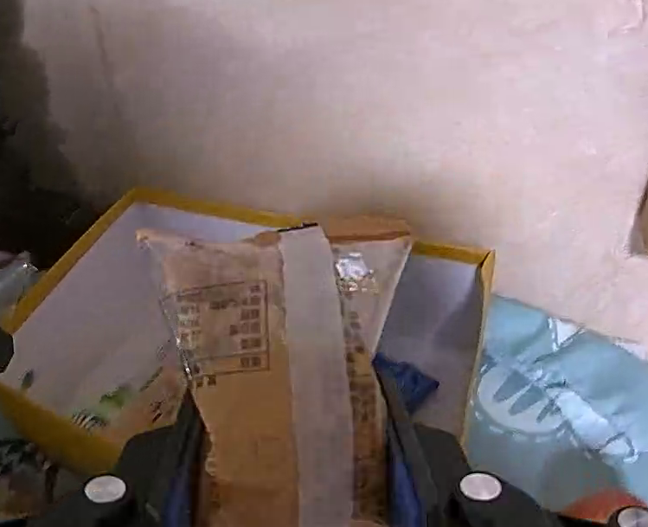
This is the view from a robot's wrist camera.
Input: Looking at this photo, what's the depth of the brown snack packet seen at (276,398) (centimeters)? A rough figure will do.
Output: 8
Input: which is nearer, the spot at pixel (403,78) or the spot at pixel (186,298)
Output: spot at pixel (186,298)
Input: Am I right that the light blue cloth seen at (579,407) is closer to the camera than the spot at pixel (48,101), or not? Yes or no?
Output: yes
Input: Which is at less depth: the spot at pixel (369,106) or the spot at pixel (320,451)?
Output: spot at pixel (320,451)
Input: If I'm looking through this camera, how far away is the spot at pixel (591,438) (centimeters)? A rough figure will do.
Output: 38
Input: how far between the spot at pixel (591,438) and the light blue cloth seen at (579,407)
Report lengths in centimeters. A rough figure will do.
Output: 3
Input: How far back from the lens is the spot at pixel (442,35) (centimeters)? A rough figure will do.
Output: 34
